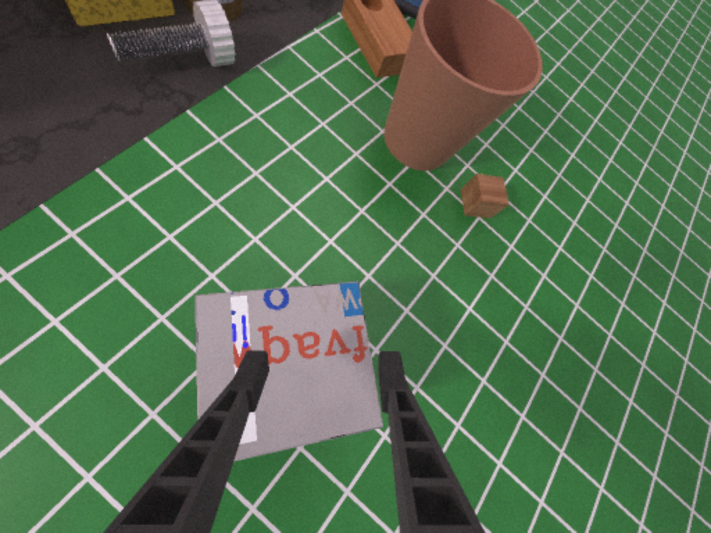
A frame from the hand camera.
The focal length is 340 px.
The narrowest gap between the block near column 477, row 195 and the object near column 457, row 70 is 1 inch.
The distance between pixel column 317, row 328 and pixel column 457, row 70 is 9 inches.
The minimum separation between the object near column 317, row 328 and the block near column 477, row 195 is 5 inches.
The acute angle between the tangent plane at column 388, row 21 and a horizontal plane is 0 degrees.
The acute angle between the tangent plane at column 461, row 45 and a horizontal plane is 82 degrees.
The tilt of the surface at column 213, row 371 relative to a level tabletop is 0 degrees.
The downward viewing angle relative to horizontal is 65 degrees.
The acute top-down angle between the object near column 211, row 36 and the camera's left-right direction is 30 degrees.
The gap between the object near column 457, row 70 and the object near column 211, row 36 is 5 inches.
